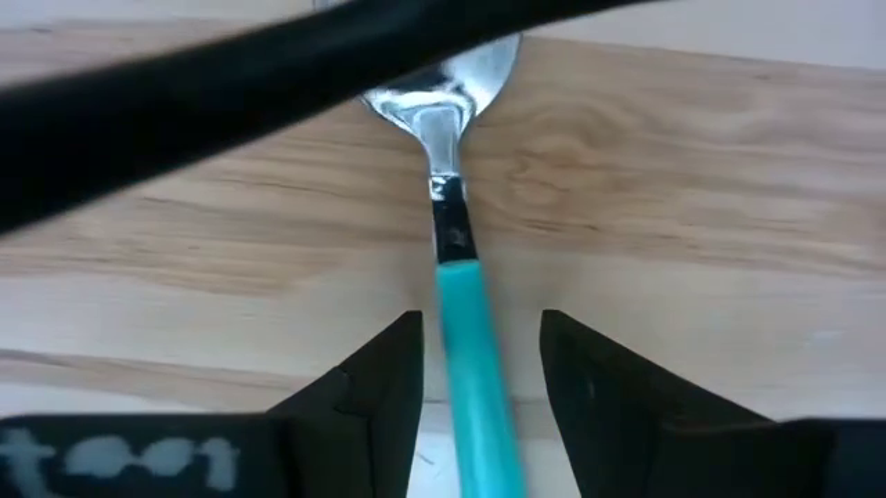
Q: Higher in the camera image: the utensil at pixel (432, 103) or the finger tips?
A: the utensil at pixel (432, 103)
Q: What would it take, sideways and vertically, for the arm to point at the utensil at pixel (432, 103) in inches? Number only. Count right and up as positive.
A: [-0.5, 2.1]
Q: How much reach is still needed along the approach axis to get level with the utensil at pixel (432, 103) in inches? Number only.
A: 0.2
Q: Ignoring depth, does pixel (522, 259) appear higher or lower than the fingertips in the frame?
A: higher
